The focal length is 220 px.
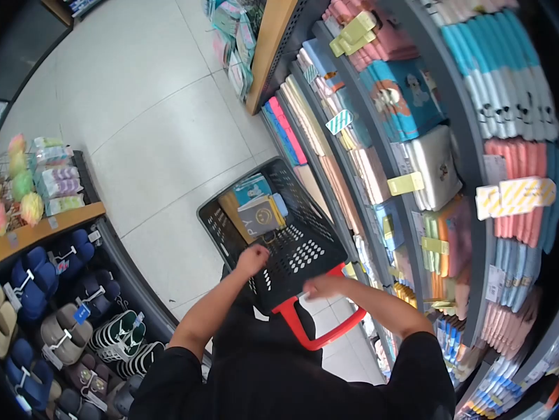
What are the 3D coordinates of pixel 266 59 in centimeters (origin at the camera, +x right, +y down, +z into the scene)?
(-4.4, -44.9, 52.6)

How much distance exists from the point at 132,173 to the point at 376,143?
1420 mm

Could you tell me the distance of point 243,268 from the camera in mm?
552

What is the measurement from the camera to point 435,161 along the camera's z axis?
1.184ft

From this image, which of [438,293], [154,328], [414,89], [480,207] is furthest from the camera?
[154,328]

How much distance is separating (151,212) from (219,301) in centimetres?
108.6

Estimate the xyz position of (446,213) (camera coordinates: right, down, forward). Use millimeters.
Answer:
(382, 6, 382)

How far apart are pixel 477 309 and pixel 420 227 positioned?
0.254 metres

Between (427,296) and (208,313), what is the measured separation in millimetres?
627

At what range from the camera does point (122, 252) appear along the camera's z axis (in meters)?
1.196

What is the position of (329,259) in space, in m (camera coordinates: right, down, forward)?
(0.193, 0.190, 0.800)

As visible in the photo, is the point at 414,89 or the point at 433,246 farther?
the point at 433,246

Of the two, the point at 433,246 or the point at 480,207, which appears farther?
the point at 433,246

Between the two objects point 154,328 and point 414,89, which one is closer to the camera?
point 414,89

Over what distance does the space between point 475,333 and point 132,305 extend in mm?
1813

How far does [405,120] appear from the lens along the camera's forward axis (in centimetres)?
32.8

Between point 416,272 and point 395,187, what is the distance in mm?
280

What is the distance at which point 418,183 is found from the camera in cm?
38.4

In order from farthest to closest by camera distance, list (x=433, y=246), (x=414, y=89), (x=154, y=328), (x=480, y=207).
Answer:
(x=154, y=328)
(x=433, y=246)
(x=414, y=89)
(x=480, y=207)

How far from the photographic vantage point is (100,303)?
782 mm

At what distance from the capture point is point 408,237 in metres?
0.479

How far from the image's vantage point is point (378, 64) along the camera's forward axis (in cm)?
30.4

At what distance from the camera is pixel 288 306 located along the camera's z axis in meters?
0.702
